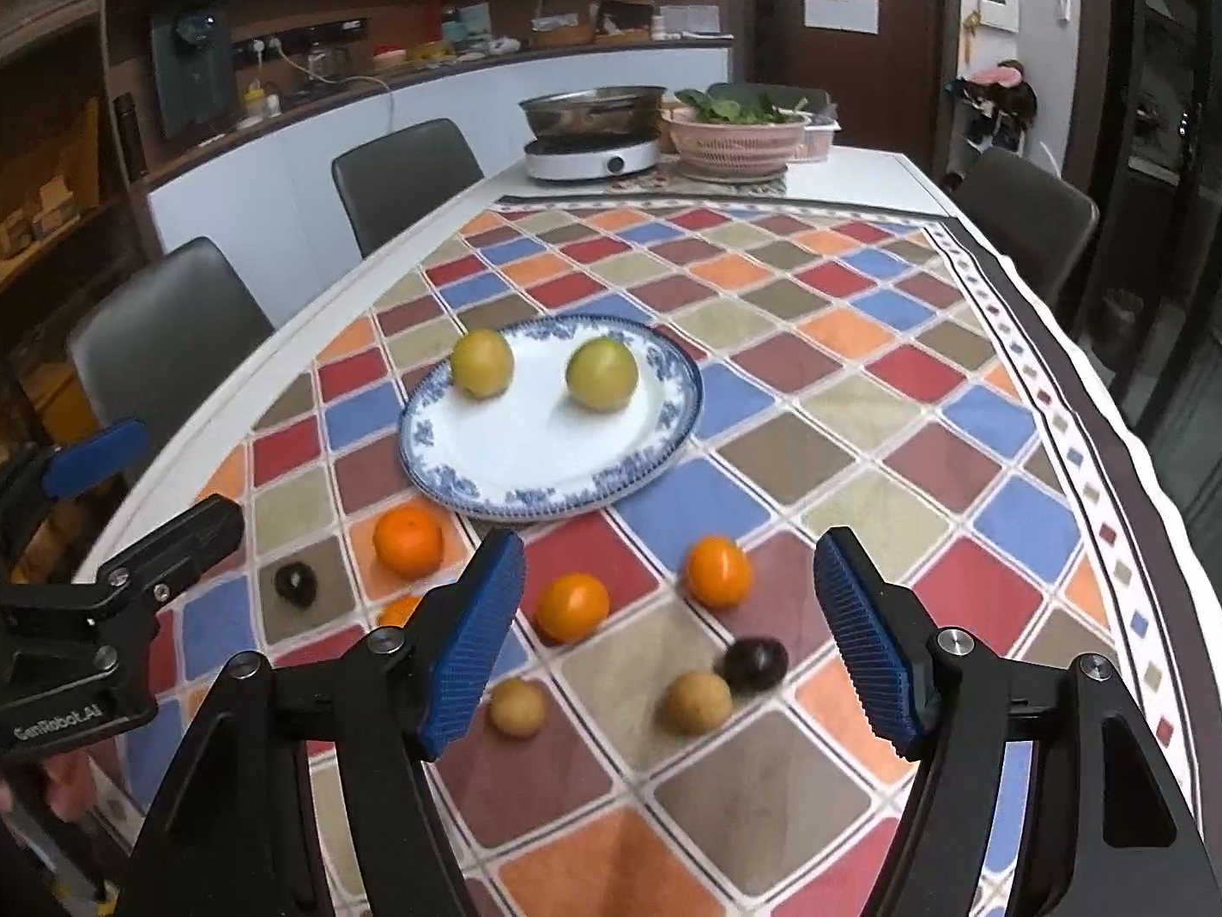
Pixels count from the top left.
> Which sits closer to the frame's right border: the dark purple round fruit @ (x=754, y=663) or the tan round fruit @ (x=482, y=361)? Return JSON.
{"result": "the dark purple round fruit"}
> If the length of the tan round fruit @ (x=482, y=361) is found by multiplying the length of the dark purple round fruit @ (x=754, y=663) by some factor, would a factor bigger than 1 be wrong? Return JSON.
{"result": "no"}
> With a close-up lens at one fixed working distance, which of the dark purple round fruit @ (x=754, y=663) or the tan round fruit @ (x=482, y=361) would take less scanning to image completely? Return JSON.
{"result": "the dark purple round fruit"}
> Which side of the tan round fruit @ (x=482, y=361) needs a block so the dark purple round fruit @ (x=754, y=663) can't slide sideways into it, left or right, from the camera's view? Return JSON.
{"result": "right"}
